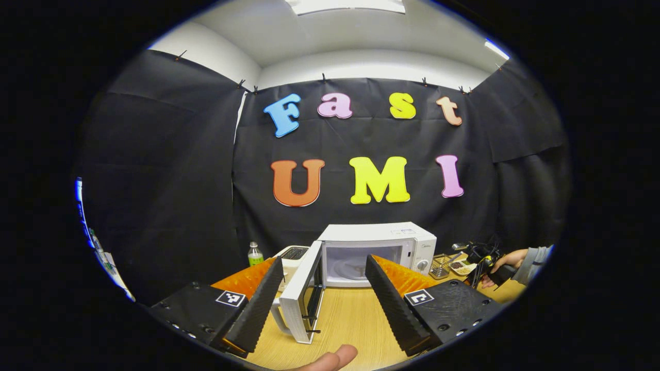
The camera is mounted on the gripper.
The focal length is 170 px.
From the viewpoint of this photo, the point at (214, 226) is 0.715 m away.
The depth of the point at (250, 237) is 0.867 m.
Of the point at (351, 277) and the point at (364, 198), the more remote from the camera is the point at (364, 198).
In the real scene, the point at (351, 277) and the point at (205, 203) are separated by 0.786 m, point to point.
In camera coordinates, the point at (419, 171) has a depth of 0.821 m.
The distance from the camera to the point at (205, 203) is 0.685 m.
